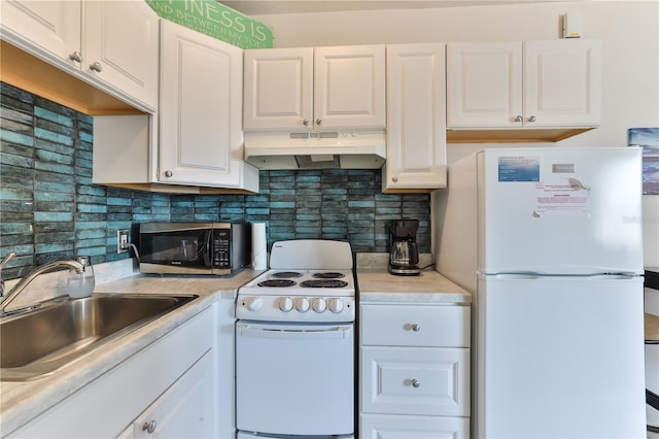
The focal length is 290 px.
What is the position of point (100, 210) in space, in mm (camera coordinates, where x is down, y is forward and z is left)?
(-45, 1526, 1189)

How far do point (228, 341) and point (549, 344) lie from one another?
1.41 m

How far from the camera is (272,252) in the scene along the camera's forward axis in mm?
1952

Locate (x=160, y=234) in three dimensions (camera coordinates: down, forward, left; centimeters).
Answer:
(9, 172, 99)

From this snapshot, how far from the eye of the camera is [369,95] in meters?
1.65

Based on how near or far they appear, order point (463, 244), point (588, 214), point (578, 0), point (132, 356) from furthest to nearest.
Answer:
1. point (578, 0)
2. point (463, 244)
3. point (588, 214)
4. point (132, 356)

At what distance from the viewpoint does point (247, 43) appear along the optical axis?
1.84 meters

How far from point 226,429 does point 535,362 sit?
55.3 inches

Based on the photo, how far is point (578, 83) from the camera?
1.59 metres

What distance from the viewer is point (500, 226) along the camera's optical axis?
124 cm

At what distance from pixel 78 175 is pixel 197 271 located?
28.8 inches

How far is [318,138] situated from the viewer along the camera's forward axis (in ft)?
5.53

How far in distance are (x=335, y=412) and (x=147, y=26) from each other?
6.63ft

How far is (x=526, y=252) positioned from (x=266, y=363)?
1.25m

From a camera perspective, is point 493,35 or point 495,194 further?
point 493,35

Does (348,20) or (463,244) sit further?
(348,20)

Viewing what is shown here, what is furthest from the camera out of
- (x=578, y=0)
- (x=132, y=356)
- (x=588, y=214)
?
(x=578, y=0)

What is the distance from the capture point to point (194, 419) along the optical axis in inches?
45.7

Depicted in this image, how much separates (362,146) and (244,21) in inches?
44.6

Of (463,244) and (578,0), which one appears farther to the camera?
(578,0)

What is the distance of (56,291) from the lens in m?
1.25

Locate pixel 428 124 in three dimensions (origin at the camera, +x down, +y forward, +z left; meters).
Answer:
(-0.53, 1.64, -0.55)

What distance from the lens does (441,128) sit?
1.64m
